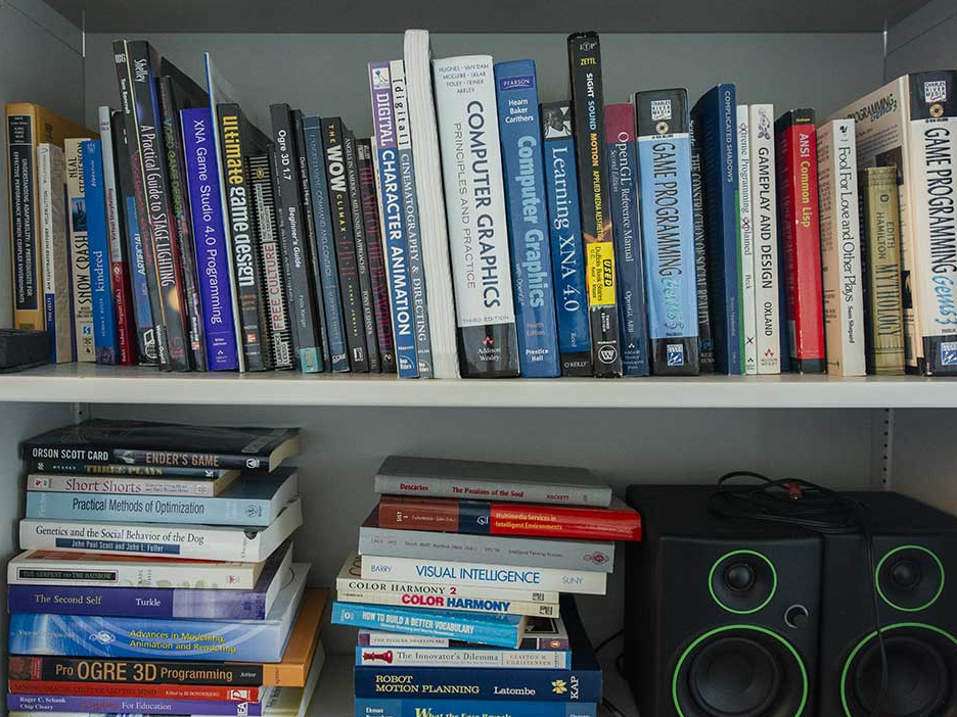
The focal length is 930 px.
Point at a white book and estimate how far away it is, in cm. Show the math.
Pixel: (430, 201)
Endpoints: (413, 30), (448, 377)
Size in pixels = √((448 - 413)² + (377 - 30)²) = 349 px
Physical size ≈ 25.6 cm
Depth = focal length · physical size / size in pixels = 930 · 25.6 / 349 = 68.2 cm
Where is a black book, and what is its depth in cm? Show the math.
Pixel: (166, 443)
Endpoints: (20, 443), (301, 448)
Size in pixels = √((301 - 20)² + (448 - 443)²) = 281 px
Physical size ≈ 24.1 cm
Depth = focal length · physical size / size in pixels = 930 · 24.1 / 281 = 79.8 cm
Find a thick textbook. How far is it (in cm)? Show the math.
Pixel: (474, 214)
Endpoints: (462, 57), (490, 376)
Size in pixels = √((490 - 462)² + (376 - 57)²) = 320 px
Physical size ≈ 23.5 cm
Depth = focal length · physical size / size in pixels = 930 · 23.5 / 320 = 68.3 cm
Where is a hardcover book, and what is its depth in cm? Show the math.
Pixel: (595, 201)
Endpoints: (583, 35), (607, 375)
Size in pixels = √((607 - 583)² + (375 - 35)²) = 341 px
Physical size ≈ 25.3 cm
Depth = focal length · physical size / size in pixels = 930 · 25.3 / 341 = 69.0 cm
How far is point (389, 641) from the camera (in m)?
0.787
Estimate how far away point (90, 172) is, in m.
0.780
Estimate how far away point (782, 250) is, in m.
0.732
